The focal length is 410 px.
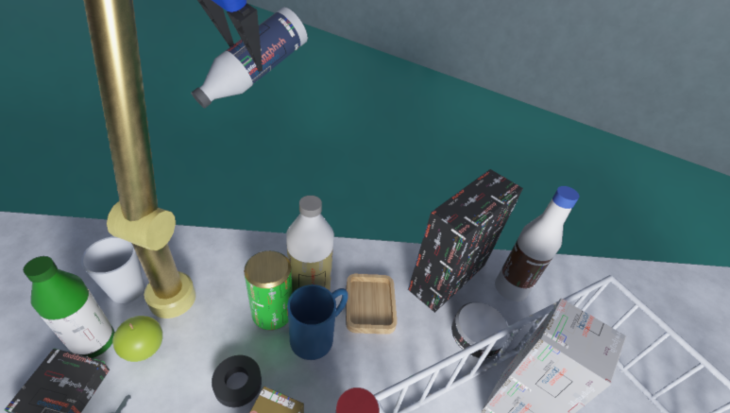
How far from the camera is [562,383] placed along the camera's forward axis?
450mm

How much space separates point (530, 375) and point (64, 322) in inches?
22.64

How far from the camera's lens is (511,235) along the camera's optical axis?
1.835 metres

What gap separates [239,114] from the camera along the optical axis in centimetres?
231.0

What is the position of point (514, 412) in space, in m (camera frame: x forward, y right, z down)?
(0.532, 0.192, 0.266)

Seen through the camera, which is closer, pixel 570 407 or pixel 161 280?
pixel 570 407

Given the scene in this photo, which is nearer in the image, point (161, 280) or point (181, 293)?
point (161, 280)

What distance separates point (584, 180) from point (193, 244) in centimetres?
205.7

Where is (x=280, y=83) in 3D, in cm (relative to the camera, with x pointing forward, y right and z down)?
(260.8, -53.7, -78.0)

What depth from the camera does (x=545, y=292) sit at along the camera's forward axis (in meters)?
0.749

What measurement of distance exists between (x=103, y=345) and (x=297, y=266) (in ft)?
0.983

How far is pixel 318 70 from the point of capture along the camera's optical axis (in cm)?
278.6

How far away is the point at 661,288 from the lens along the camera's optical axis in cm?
78.4

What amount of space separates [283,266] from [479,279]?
0.371 m

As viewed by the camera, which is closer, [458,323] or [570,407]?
[570,407]

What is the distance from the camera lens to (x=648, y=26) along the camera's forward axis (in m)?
2.180

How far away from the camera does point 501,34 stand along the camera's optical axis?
258.4cm
